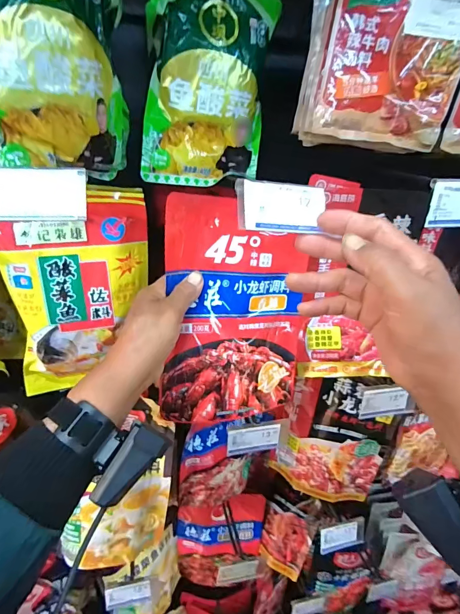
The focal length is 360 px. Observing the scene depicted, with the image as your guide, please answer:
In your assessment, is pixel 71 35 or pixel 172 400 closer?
pixel 71 35

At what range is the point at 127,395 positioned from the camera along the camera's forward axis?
332 millimetres

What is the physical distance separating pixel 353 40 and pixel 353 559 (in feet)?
3.183

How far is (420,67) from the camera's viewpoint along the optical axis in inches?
13.48

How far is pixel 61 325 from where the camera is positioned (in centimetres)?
40.3

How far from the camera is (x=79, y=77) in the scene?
339 mm

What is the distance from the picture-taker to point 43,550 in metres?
0.286

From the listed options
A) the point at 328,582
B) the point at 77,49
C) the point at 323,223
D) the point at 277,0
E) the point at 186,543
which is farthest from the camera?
the point at 328,582

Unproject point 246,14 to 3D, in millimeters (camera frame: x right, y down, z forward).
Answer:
(19, -330, 404)

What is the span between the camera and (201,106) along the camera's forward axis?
0.426 meters

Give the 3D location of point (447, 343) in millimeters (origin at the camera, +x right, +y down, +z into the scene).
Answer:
(135, 23, 223)

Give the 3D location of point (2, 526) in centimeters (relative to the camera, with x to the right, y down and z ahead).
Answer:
(-16.5, 16.0, 26.1)

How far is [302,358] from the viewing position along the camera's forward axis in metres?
0.504

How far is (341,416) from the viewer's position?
56.4cm

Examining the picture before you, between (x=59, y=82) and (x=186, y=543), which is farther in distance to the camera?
(x=186, y=543)

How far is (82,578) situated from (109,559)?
236 millimetres

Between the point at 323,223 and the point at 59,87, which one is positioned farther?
the point at 59,87

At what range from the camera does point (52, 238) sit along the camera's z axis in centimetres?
37.3

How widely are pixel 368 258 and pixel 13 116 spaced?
0.332 metres

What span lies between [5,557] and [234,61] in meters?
0.513

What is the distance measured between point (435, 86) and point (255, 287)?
26.6cm

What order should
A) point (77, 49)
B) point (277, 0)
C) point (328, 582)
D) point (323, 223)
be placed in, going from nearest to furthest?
1. point (323, 223)
2. point (77, 49)
3. point (277, 0)
4. point (328, 582)

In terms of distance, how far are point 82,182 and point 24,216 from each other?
48 millimetres
